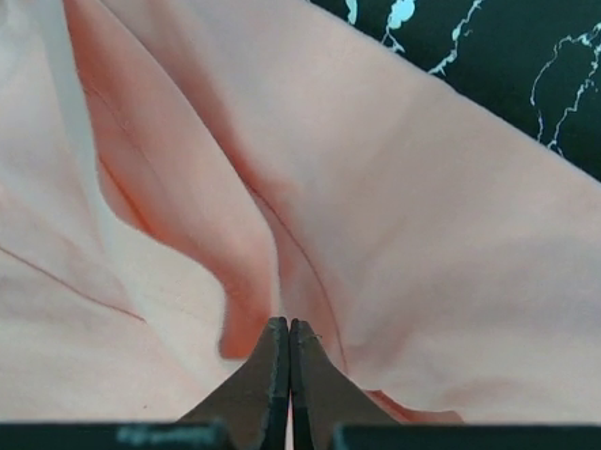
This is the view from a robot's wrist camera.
Give me the range from the camera to the surface at 361,12. [meters] A rough figure will do. Format: JSON -> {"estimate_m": 0.22}
Give me the range from the camera to the surface at 320,197. [meters] A rough figure will do. Format: JSON -> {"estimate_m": 0.20}
Give me the range from the camera to the surface at 582,345. [meters] A rough figure will do. Format: JSON -> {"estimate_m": 0.18}
Give me the range from the camera to the surface at 465,159. [meters] A rough figure will do. Format: JSON -> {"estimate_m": 0.19}
